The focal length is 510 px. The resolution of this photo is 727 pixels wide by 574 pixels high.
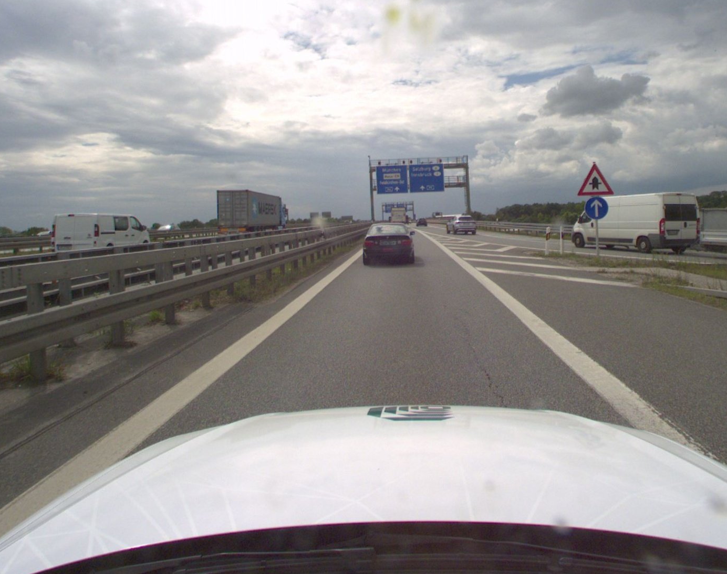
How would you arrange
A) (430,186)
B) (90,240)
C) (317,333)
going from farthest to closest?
1. (430,186)
2. (90,240)
3. (317,333)

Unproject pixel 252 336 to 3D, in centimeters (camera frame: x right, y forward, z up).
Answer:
(-152, 743, -64)

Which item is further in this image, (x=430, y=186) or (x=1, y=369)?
(x=430, y=186)

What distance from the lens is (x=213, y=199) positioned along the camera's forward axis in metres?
39.2

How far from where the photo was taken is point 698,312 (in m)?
7.27

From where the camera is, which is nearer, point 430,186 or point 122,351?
point 122,351

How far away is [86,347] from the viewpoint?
6802 millimetres

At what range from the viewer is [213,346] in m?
6.68

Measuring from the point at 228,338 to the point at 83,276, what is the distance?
2019 mm

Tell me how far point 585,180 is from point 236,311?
11928 millimetres

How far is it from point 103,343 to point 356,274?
26.5 feet

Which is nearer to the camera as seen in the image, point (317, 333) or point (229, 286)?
point (317, 333)

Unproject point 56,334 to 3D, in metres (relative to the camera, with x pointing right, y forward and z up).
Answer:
(-2.75, 4.93, -0.39)

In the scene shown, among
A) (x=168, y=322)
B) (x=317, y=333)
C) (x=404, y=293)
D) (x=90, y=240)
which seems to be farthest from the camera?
(x=90, y=240)

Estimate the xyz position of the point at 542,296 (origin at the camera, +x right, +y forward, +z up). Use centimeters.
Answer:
(329, 923, -15)

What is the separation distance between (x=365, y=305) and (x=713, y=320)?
5307 millimetres

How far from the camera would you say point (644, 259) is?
54.1 ft

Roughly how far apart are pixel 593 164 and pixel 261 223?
33770 millimetres

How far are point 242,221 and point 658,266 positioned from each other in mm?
31385

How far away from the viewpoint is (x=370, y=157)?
7485 cm

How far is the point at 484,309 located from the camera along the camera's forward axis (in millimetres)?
8408

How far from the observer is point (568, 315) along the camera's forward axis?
24.9 ft

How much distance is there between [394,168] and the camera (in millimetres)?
74578
